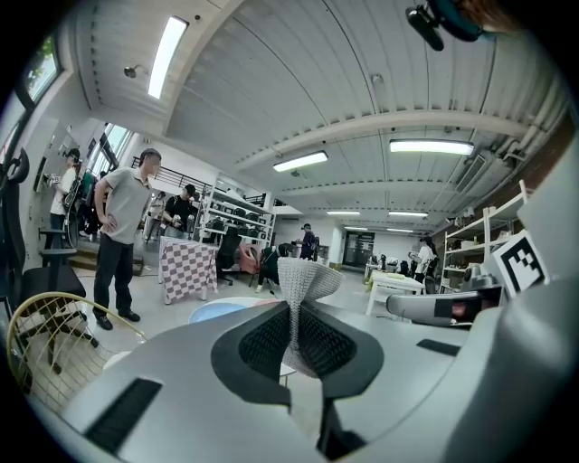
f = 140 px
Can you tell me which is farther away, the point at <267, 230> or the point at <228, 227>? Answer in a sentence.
The point at <267, 230> sits farther back.
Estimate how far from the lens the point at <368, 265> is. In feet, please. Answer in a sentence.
It's roughly 15.1 ft from the lens.
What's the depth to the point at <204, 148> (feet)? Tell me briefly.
Looks like 8.2 ft.
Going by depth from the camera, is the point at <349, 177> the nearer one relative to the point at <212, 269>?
No.
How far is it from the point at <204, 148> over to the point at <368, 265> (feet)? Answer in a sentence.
It comes to 20.1 ft.
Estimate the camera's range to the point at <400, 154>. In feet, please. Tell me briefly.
Somewhere near 5.8 ft.
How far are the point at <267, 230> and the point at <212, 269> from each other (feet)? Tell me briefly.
Around 8.2 ft.
